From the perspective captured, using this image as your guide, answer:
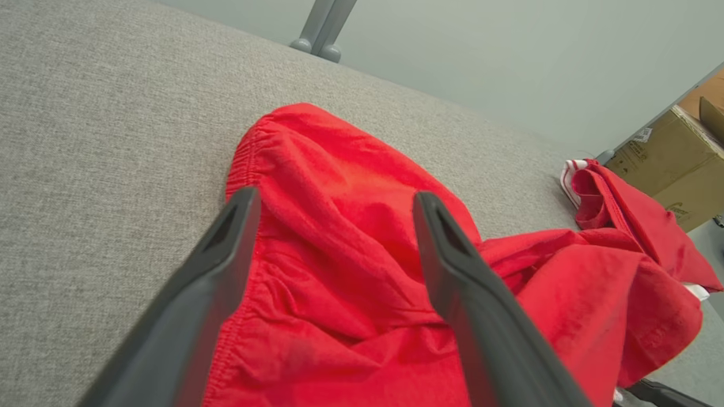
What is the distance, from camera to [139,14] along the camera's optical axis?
0.833 ft

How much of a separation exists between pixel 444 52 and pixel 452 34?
0.114ft

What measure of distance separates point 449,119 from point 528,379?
36.8 cm

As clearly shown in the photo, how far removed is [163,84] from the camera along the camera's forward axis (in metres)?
0.22

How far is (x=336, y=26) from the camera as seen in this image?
59.6 cm

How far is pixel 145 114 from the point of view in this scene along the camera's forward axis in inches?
7.82

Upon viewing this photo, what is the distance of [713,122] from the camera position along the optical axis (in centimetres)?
114.0

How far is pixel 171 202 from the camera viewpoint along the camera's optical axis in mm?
177

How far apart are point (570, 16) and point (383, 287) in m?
0.74

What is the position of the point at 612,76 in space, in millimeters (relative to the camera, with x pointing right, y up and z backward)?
(531, 271, -844)

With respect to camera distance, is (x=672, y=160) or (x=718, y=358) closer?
(x=718, y=358)

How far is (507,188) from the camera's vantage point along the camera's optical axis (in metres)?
0.36

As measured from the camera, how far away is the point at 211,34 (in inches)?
11.31

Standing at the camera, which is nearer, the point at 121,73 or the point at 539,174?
the point at 121,73

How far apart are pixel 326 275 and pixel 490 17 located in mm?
640

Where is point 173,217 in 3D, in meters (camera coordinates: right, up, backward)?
(-0.088, -0.007, -0.173)

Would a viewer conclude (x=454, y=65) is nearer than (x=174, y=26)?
No
